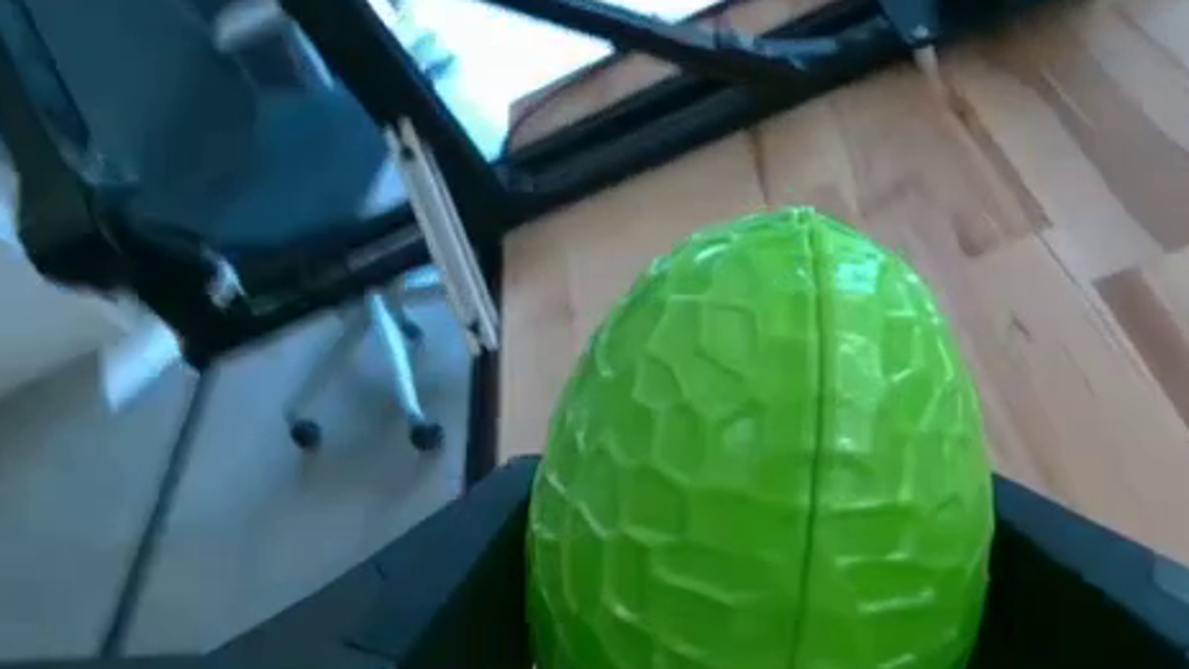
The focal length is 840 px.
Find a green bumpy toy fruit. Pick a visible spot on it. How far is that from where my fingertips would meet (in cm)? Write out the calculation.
Where the fingertips would meet: at (740, 490), depth: about 10.9 cm
Green bumpy toy fruit: at (762, 536), depth: about 7.1 cm
Ahead = object depth - fingertip depth = 7.1 - 10.9 = -3.8 cm
Right of the fingertips: about -0.2 cm
Down from the fingertips: about -0.2 cm
Distance = sqrt(ahead^2 + right^2 + down^2) = sqrt((-3.8)^2 + (-0.2)^2 + (-0.2)^2) = 3.8 cm
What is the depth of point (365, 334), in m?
2.262
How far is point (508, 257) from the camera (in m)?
0.614
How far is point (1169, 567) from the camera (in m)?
0.073
